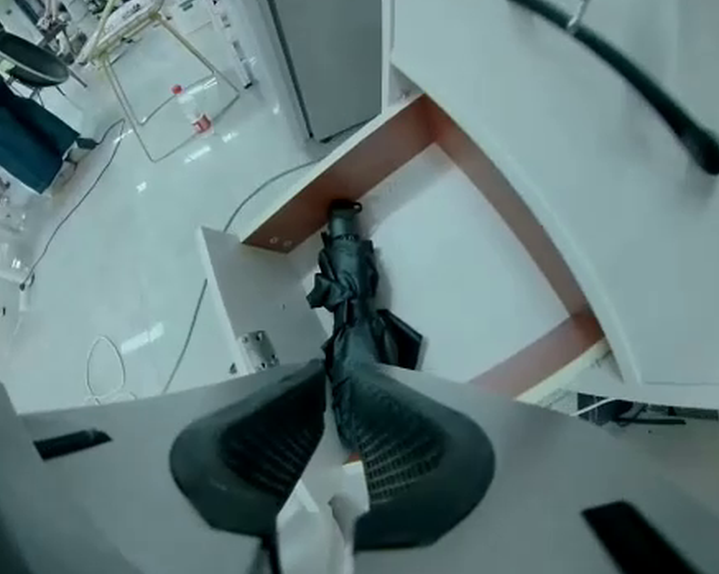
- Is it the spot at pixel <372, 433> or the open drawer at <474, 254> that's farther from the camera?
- That would be the open drawer at <474, 254>.
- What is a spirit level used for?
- A spirit level is used to check whether a surface is perfectly horizontal or vertical.
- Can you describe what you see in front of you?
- My gripper's two dark fingers are over an open white drawer with a folded dark umbrella in it, and a shiny, cluttered floor lies beyond.
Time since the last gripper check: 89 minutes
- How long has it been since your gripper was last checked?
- 89 minutes
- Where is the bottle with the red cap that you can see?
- The bottle is on the floor, next to a metal frame.
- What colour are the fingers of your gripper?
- Black or very dark
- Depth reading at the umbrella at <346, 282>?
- Roughly 278 millimeters.
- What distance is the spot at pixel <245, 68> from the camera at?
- Around 688 millimeters.
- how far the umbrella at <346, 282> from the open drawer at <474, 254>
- Around 159 millimeters, point to point.
